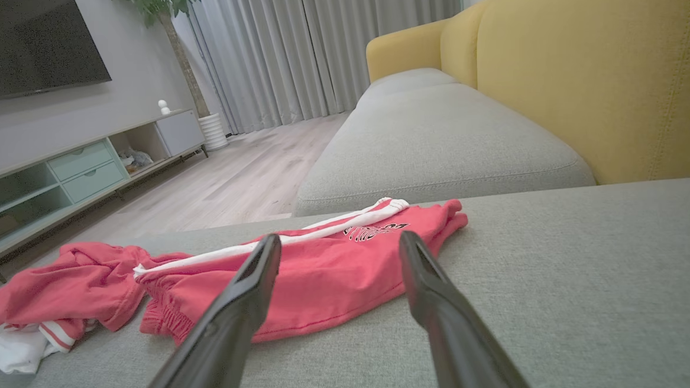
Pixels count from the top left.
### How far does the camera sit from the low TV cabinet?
About 5.8 ft.

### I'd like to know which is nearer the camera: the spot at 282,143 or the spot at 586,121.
The spot at 586,121.

